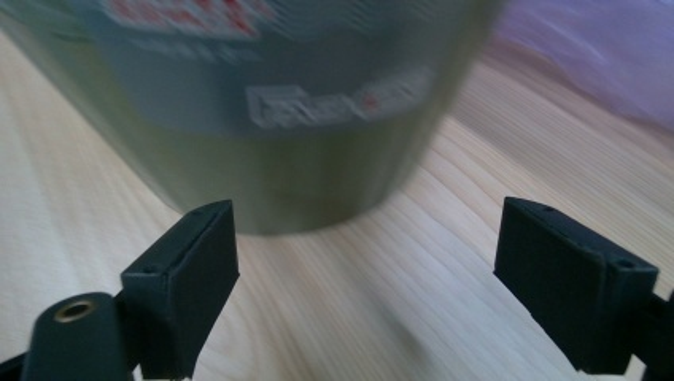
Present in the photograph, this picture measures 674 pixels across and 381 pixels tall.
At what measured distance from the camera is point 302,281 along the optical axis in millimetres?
138

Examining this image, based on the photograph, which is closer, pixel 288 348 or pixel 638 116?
pixel 288 348

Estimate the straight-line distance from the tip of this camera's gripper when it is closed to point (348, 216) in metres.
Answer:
0.04

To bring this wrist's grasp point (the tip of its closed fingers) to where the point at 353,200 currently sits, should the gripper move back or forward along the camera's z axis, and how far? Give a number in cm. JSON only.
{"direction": "forward", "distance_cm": 2.9}

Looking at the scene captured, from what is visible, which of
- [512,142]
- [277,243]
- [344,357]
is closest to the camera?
[344,357]

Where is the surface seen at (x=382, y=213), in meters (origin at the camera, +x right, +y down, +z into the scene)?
(0.021, 0.010, 0.158)

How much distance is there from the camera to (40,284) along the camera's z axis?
133mm

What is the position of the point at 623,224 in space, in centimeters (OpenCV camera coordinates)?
(13.4, 1.6, 16.0)

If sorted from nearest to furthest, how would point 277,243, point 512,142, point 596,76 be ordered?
point 277,243
point 512,142
point 596,76

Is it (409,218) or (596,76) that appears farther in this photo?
(596,76)

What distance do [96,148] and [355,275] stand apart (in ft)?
0.47

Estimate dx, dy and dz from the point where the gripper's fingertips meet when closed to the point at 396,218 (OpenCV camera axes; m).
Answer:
(0.019, 0.006, 0.045)

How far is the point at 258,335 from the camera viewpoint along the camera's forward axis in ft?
0.41

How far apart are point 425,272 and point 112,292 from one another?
4.88 inches

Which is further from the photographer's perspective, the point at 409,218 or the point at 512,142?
the point at 512,142

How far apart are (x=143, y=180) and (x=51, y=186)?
0.154 feet

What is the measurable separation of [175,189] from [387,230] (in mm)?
87

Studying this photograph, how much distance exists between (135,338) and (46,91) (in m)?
0.20

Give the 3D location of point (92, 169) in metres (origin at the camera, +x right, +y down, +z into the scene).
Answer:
(-0.117, -0.010, 0.166)

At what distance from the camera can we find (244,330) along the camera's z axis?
12.7 cm

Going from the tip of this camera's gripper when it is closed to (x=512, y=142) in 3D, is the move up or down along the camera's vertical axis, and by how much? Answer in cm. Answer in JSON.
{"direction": "up", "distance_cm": 3.3}

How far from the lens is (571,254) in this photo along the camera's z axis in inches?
2.70

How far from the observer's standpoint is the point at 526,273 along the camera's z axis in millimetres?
80

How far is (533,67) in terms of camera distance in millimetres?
229

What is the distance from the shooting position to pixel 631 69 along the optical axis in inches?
8.61

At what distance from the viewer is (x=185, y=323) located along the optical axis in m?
0.06
